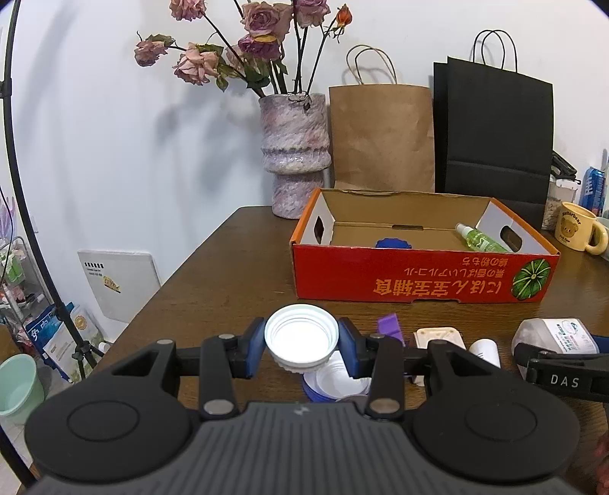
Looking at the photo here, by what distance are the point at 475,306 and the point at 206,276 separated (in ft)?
1.164

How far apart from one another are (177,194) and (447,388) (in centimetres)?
77.1

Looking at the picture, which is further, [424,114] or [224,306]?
[424,114]

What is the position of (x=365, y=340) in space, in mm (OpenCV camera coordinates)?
(27, 36, 114)

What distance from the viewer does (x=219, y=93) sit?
0.566 meters

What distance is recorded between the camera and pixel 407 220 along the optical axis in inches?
19.22

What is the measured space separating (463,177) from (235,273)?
434 mm

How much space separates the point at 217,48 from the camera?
0.414 metres

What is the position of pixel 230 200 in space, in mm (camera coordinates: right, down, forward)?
(-183, -136, 689)

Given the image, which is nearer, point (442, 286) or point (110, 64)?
point (442, 286)

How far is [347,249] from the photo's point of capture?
0.922ft

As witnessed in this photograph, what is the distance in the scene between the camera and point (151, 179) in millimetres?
694

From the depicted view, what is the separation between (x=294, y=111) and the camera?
448mm

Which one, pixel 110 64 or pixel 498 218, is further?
pixel 110 64

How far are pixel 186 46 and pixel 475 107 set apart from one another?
652 millimetres

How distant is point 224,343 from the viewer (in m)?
0.104

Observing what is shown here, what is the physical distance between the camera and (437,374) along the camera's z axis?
0.074 meters

